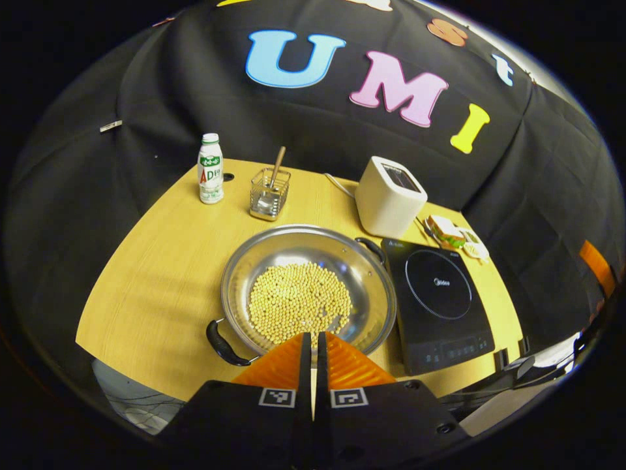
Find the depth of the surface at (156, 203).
43.7cm
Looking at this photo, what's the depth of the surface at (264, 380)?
7.6cm
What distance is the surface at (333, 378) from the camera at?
7.9cm
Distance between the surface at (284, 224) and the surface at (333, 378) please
44.8cm
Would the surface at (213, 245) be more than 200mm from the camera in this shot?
yes
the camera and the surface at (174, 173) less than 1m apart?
yes
